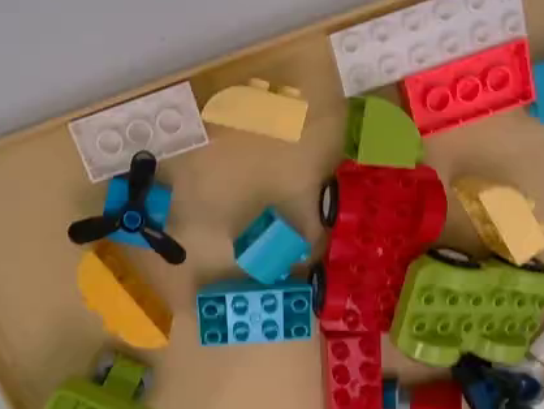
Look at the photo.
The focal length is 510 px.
point-to-point distance the red car at [378, 244]–the blue brick at [254, 313] (millimeters)	77
camera depth of the red car at [378, 244] (millimeters)	272
sensor-to-blue brick at [254, 313] distance (millimeters)	279
